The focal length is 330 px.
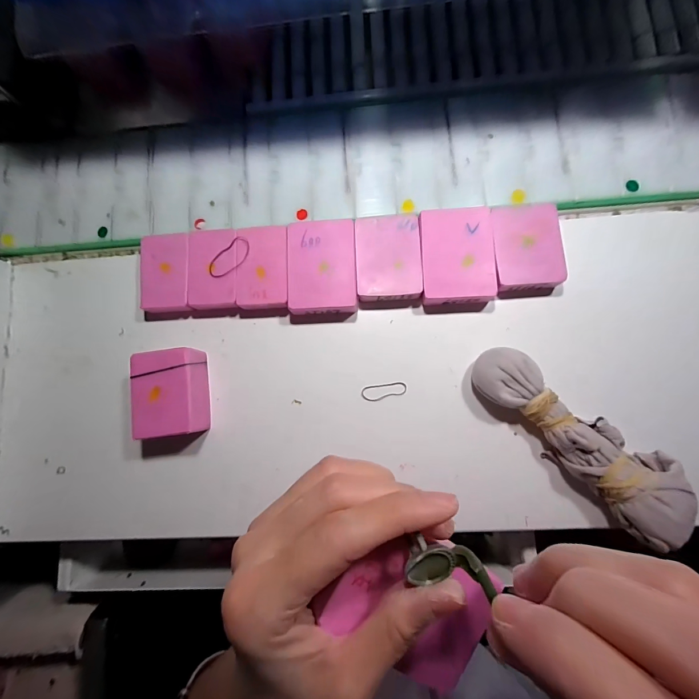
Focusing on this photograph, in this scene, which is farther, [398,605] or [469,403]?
[469,403]

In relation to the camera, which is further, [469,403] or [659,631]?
[469,403]

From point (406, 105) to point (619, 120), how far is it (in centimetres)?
18.9

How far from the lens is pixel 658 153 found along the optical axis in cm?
28.7

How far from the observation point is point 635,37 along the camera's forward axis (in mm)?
311

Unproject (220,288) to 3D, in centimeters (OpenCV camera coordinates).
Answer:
(-11.1, -5.3, 28.8)

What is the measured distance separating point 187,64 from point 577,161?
1.213ft

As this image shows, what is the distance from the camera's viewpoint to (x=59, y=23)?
0.237 meters

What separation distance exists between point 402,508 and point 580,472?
0.200m

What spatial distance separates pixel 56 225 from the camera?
12.50 inches

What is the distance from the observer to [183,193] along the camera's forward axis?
12.32 inches

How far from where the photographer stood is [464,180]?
0.973 feet

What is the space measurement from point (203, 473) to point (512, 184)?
36.9cm

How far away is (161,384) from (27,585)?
355 millimetres

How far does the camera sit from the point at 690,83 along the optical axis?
0.967 ft

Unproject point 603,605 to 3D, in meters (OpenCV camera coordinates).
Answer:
(0.059, 0.059, 0.077)

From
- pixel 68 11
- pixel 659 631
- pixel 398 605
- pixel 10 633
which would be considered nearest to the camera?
pixel 659 631

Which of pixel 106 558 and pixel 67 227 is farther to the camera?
pixel 106 558

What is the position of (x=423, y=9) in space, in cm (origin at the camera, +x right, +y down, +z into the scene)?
(7.3, -33.7, 33.0)

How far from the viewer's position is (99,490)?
28.7 centimetres

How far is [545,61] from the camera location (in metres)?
0.314

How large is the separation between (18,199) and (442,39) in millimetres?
445

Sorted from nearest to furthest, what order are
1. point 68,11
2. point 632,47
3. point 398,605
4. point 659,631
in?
point 659,631 → point 398,605 → point 68,11 → point 632,47
